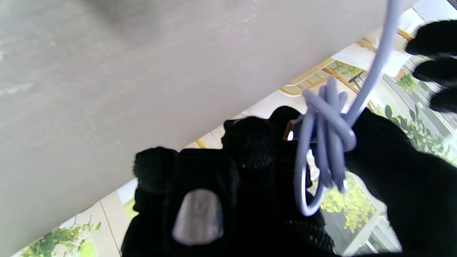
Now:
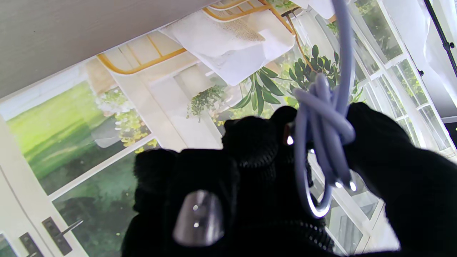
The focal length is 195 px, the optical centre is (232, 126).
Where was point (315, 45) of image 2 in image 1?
[387, 106]
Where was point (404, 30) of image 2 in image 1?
out of view
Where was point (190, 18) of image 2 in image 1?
[266, 97]
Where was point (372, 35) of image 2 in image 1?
hidden
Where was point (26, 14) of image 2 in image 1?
[166, 131]
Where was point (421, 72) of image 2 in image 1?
out of view
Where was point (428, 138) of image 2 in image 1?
out of view
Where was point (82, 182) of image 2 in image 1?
out of view
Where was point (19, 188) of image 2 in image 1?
out of view
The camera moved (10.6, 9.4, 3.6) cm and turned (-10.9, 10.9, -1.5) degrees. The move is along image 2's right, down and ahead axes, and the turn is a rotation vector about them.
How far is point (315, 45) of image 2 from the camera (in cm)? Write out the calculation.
Same point in image 1: (387, 106)
Lens distortion: small
Corrected for the turn = (387, 106) rotated by (10.9, -10.9, 1.5) degrees = (339, 75)
Parallax in y = 75 - 45 = 30 px
Pixels from centre = 75 - 126 = -51 px
Depth = (focal length * move down - pixels from centre * move ahead) / parallax = (195 * 9.4 - (-51) * 3.6) / 30 = (1833 - (-183.6)) / 30 = 2016.6 / 30 = 67.2 cm
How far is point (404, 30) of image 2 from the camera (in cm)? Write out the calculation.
Same point in image 1: out of view, so can't triangulate
Estimated depth ≈ 89.6 cm
